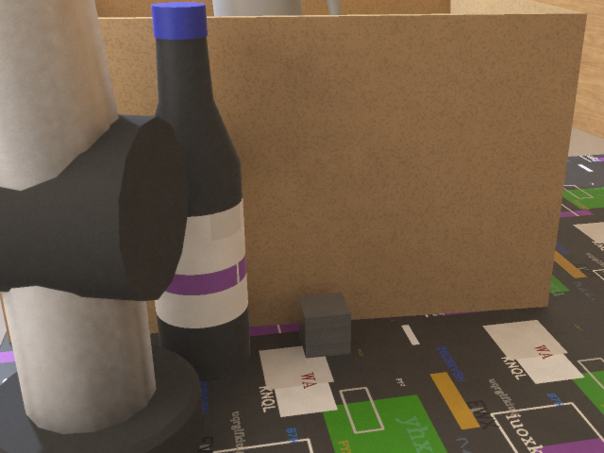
Q: Camera-to-bottle at 215,206 range?
(A) 597 mm
(B) 204 mm
(C) 292 mm
(D) 418 mm
A: D
Q: Of the spot at 23,222 and the spot at 542,179, which is a longer way from the camera?
(A) the spot at 542,179
(B) the spot at 23,222
A: A
Q: The spot at 89,44 vs the cube at 325,325: is the first one nearer the camera?
(A) Yes
(B) No
A: A
Q: I need to know: is the spot at 559,209 over 800 mm from the camera?
(A) No
(B) Yes
A: A
Q: What's the distance from my viewpoint to the spot at 199,197?
(A) 284 mm
(B) 196 mm
(C) 412 mm
A: C
Q: Estimate the camera's range to the spot at 457,219.
(A) 307 mm
(B) 504 mm
(C) 1364 mm
(D) 829 mm
A: B
